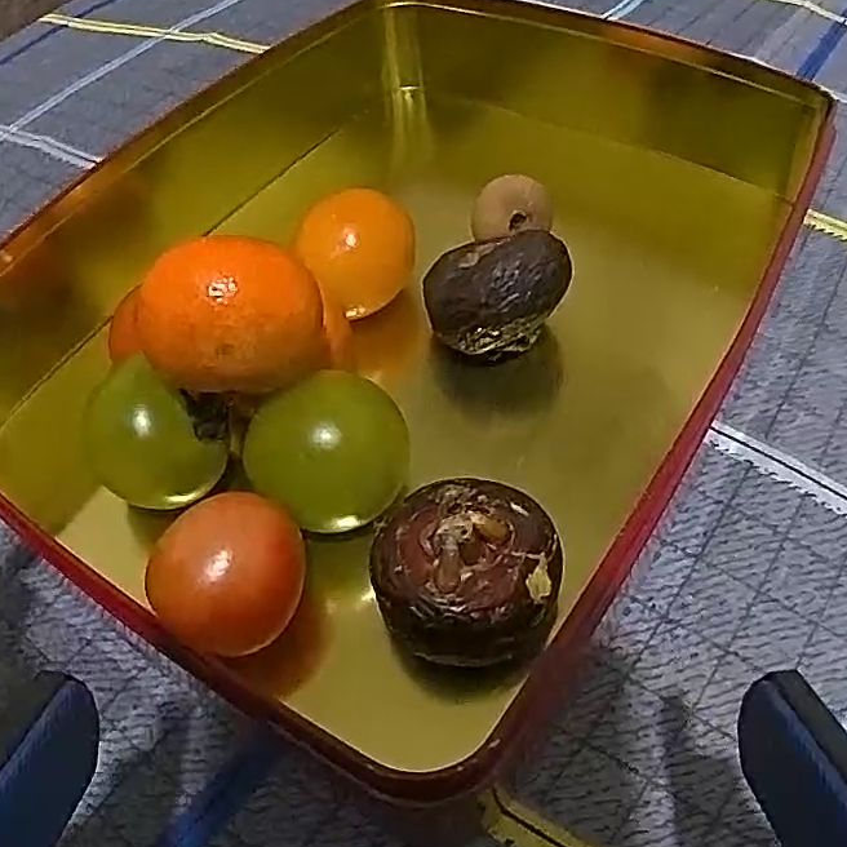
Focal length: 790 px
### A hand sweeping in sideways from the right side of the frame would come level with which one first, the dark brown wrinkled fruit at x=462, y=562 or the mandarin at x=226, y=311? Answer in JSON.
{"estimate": "the dark brown wrinkled fruit"}

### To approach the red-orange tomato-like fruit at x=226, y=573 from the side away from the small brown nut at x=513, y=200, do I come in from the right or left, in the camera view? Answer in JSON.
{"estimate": "left"}

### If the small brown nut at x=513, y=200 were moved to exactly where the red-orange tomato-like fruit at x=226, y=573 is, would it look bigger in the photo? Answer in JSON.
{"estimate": "yes"}

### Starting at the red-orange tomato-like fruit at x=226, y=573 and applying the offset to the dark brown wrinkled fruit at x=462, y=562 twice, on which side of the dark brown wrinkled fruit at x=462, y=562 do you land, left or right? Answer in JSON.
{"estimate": "right"}

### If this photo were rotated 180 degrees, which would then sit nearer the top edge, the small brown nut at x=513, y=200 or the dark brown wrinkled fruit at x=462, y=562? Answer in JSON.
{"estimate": "the dark brown wrinkled fruit"}

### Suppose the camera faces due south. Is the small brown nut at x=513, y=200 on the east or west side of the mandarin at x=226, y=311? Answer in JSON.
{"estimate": "west"}

